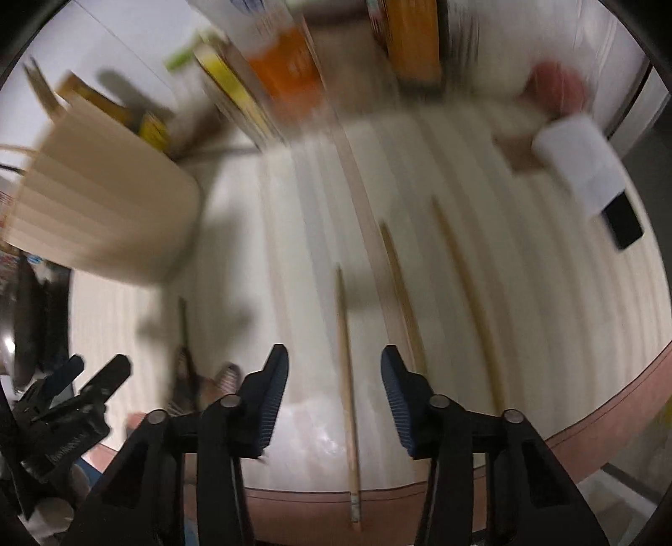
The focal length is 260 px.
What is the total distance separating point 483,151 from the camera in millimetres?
183

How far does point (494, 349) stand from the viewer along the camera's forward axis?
0.153m

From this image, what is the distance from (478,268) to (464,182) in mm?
73

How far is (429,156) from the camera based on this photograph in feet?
0.640

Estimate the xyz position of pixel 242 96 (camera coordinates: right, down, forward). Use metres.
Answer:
(-0.083, -0.164, 0.175)

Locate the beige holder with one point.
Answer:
(105, 197)

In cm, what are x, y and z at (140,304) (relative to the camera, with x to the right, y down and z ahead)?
(-23.9, 2.6, 25.2)

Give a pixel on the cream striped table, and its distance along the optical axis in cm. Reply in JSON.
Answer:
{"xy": [524, 294], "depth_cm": 15.4}

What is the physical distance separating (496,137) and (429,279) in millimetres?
157

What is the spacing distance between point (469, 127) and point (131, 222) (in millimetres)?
321

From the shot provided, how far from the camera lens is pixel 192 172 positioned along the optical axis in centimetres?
27.4

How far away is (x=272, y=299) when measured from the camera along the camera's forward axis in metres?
0.204

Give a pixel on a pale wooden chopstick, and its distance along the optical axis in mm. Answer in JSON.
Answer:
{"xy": [346, 370], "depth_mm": 177}

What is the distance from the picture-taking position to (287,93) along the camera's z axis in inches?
7.48

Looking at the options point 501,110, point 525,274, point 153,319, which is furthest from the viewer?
point 153,319

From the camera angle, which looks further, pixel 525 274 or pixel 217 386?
pixel 217 386

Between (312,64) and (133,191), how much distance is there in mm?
192

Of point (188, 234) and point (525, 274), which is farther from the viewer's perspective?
point (188, 234)

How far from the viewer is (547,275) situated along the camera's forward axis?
0.495 ft

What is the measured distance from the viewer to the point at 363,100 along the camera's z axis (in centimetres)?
19.9
